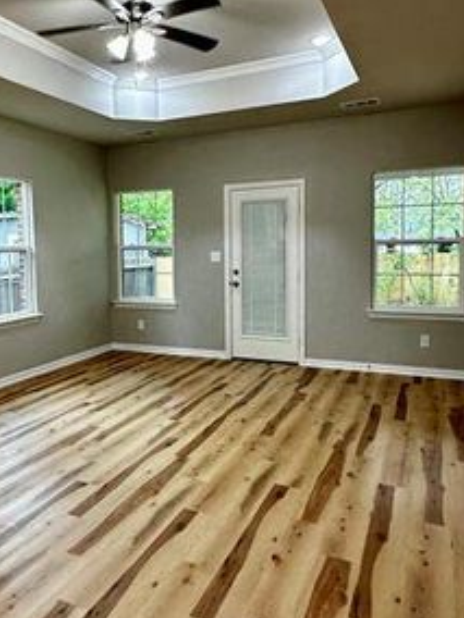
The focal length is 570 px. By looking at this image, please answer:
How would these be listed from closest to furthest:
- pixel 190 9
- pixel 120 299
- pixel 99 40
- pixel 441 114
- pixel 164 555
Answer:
pixel 164 555 → pixel 190 9 → pixel 99 40 → pixel 441 114 → pixel 120 299

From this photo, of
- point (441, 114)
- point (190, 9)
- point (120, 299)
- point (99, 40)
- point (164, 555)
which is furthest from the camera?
point (120, 299)

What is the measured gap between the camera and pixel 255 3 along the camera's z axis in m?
3.82

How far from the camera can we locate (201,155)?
6.42 m

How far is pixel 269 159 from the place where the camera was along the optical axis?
20.2ft

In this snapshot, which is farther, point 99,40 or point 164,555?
point 99,40

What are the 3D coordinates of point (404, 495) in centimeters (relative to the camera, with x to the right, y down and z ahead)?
(88, 97, 318)

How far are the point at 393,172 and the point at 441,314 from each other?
1.44 metres

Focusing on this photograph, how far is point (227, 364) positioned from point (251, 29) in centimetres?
342

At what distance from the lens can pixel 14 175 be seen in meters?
5.29

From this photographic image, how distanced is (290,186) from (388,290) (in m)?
1.47

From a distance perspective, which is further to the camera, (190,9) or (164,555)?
(190,9)

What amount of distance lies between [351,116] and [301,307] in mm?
2004

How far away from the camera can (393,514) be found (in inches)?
117

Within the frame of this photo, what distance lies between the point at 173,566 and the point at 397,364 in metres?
3.99

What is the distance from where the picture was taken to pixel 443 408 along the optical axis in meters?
4.78

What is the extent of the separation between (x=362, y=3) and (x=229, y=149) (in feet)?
11.0

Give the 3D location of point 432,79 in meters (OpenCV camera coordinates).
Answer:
(1.54, -1.83, 4.62)

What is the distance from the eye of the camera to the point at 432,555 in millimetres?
2607

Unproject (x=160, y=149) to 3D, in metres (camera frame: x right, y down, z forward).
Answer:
(-0.88, -1.92, 6.58)

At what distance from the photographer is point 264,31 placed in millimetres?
4385

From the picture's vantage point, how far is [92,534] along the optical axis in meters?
2.64

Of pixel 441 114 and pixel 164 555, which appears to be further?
pixel 441 114
